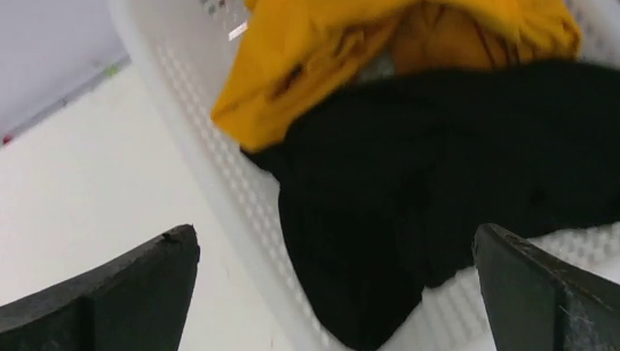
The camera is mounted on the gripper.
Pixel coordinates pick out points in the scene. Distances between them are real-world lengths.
What's the spatial distance between the point at <182, 200> and the point at <380, 29>? 23.8 centimetres
Need depth of the point at <542, 168> from the camera. 25.7 centimetres
Could you estimate how far the point at <577, 23> is from the camera? 30.0 centimetres
How far off is the point at <96, 73> from whoever took this picture? 48.5 centimetres
Depth estimate for the point at <12, 320>, please. 8.0 centimetres
